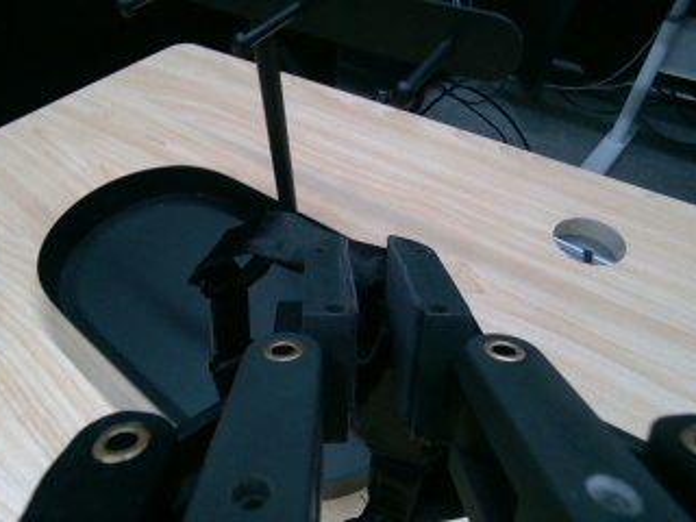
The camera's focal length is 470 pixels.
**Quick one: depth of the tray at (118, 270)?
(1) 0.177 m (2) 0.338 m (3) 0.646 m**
(2)

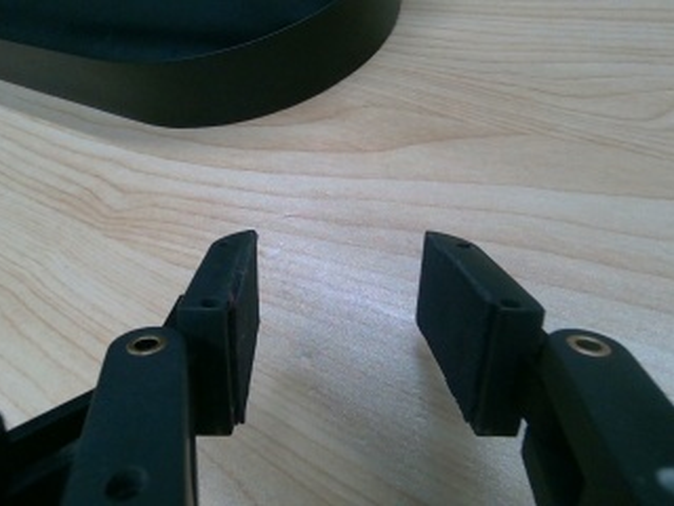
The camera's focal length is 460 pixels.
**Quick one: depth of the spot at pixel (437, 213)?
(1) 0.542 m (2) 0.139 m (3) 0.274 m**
(2)

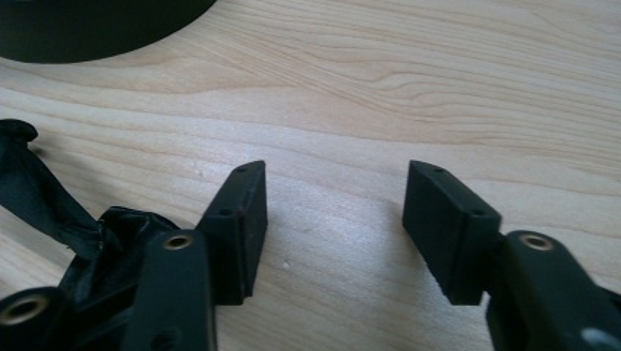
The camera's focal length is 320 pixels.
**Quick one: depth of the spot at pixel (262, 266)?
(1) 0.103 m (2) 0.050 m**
(1)

